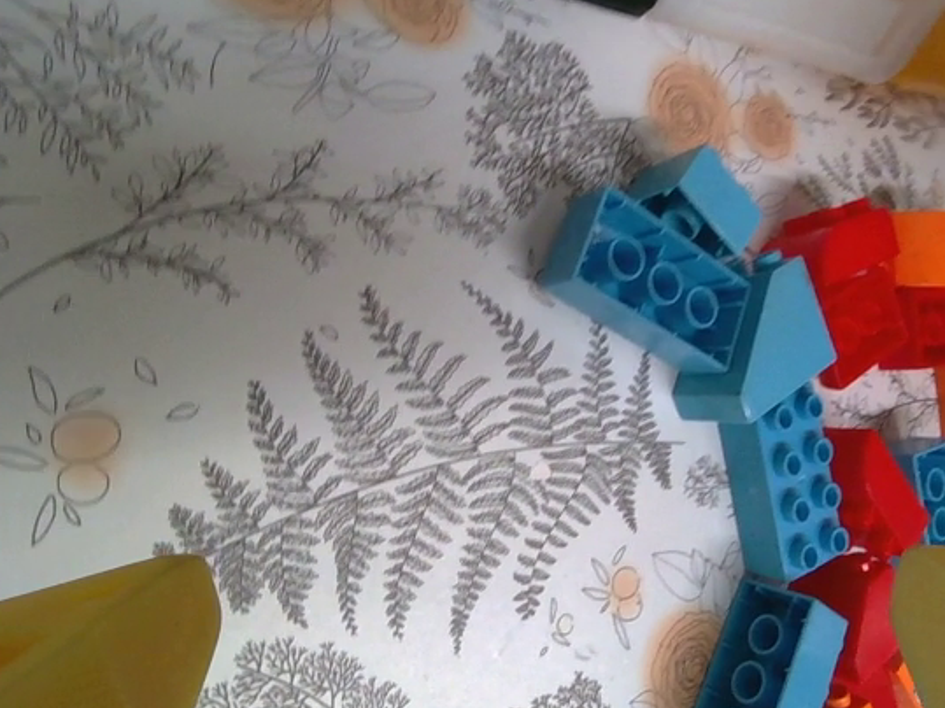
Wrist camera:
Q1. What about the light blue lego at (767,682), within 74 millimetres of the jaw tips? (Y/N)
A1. N.

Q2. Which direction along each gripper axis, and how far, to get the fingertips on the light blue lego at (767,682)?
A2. 70 millimetres right, 123 millimetres down and 76 millimetres forward.

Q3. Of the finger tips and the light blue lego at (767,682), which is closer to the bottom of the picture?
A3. The light blue lego at (767,682).

